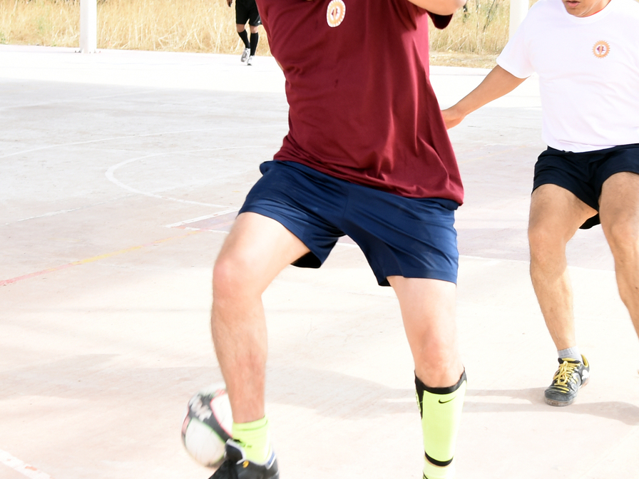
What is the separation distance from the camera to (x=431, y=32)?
2223 centimetres

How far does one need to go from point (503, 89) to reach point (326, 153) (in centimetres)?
140

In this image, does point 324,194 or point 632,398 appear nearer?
point 324,194

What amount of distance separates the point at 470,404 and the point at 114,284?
2.23m

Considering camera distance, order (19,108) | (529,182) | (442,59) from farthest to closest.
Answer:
1. (442,59)
2. (19,108)
3. (529,182)

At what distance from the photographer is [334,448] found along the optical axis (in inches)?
150

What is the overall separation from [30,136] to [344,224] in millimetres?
7949

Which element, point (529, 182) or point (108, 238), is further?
point (529, 182)

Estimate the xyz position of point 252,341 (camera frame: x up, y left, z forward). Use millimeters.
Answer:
(-274, 179, 3221)

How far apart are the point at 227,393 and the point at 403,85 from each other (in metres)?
0.97

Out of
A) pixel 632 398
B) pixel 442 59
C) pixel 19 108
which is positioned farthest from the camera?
pixel 442 59

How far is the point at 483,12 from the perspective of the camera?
24.7m

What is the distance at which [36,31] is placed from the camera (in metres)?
24.7

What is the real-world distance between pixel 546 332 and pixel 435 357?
6.76 ft

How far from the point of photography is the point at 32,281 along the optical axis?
5835 millimetres

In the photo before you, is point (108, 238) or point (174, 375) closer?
point (174, 375)

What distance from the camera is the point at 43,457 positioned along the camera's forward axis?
3.72 m

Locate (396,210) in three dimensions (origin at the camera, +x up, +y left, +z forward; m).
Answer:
(0.08, -0.21, 3.26)

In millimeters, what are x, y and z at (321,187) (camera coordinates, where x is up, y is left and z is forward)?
(148, -5, 3379)

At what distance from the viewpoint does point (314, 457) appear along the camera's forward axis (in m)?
3.74

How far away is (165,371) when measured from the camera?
4573mm

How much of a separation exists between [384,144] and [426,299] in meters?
0.44

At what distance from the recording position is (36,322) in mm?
5167
